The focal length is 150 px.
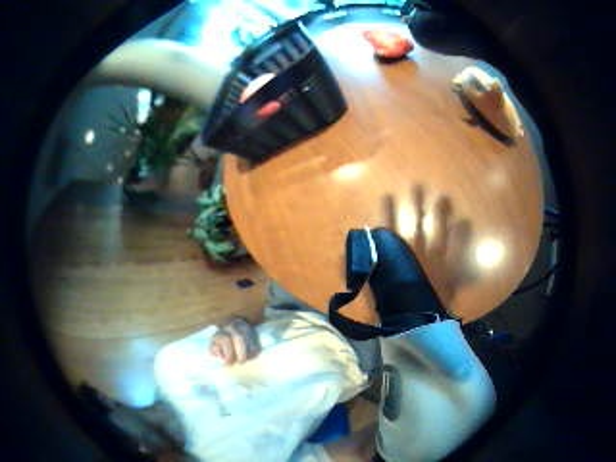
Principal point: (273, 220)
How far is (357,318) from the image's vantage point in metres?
0.17

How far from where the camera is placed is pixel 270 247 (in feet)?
0.99

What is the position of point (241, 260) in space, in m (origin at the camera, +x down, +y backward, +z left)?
(0.341, -1.235, 0.272)

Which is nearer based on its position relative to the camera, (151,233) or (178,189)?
(151,233)

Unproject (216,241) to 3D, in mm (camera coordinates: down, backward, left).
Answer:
(145, -1004, 400)

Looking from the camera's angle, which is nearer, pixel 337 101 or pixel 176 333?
pixel 337 101

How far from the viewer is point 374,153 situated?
17.6cm

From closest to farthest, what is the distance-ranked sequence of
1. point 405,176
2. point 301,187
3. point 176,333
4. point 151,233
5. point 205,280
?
point 405,176 → point 301,187 → point 176,333 → point 205,280 → point 151,233

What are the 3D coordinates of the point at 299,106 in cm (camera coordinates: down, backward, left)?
(-17.3, -18.9, -3.9)

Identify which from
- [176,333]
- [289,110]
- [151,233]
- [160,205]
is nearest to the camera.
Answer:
[289,110]

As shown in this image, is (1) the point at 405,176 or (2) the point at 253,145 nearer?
(1) the point at 405,176

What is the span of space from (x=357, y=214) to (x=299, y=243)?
0.352ft

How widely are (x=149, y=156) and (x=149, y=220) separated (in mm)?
917

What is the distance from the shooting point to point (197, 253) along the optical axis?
43.91 inches

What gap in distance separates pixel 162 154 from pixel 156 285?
6.022ft

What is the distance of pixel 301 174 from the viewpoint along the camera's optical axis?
262mm

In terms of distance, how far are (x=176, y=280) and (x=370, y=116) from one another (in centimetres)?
105.6

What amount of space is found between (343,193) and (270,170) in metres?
0.17

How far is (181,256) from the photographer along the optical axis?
3.236ft

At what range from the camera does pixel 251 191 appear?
36.1cm

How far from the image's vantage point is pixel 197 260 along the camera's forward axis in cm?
101.8

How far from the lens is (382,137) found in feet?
0.55

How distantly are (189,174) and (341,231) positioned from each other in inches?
93.30
